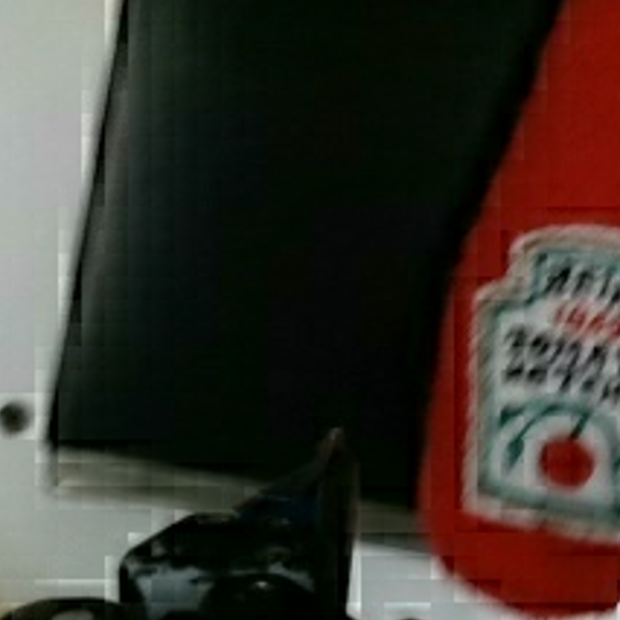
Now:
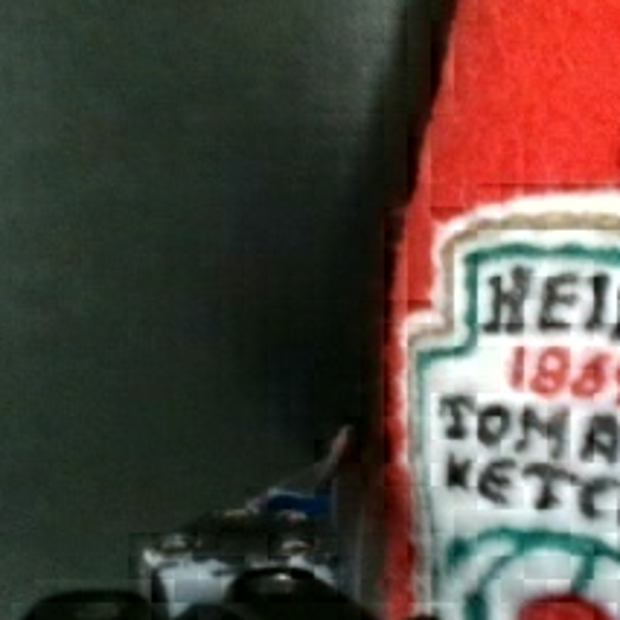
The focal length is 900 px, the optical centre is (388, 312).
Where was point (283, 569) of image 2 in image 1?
on the gripper
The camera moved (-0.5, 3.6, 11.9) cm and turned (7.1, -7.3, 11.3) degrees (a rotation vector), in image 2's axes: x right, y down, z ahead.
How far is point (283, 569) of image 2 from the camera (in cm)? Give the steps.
Same point in image 1: it moves with the camera, so can't triangulate
Estimated depth ≈ 10.7 cm
